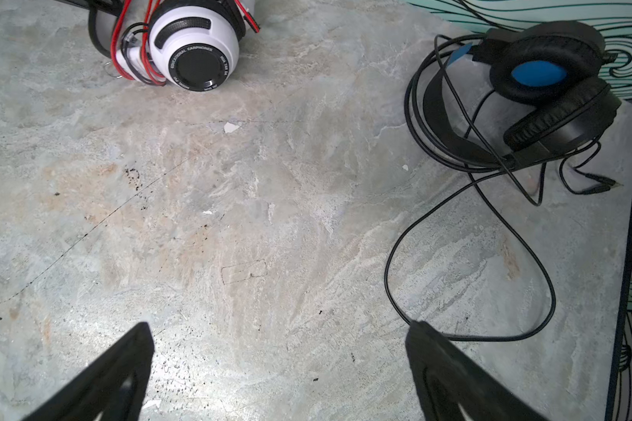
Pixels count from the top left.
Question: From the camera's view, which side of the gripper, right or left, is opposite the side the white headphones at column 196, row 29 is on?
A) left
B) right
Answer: B) right

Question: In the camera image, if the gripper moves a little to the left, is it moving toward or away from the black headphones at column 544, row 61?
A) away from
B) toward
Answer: A) away from

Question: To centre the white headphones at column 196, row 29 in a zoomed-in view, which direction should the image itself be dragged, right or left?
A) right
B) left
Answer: A) right

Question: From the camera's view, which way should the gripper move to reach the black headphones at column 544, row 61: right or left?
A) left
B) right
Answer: B) right

